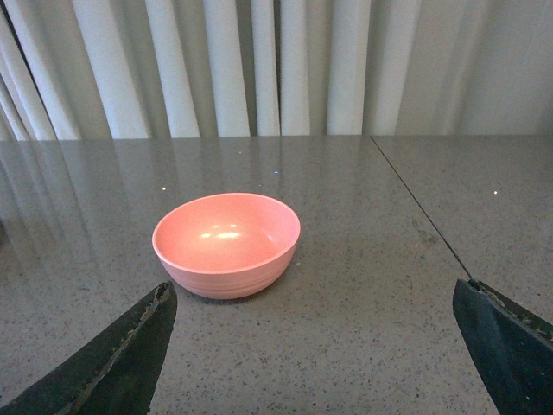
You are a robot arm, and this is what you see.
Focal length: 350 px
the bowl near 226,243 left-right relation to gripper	Left
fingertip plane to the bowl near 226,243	0.242m
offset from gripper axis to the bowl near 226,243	Left: 0.065m / down: 0.156m
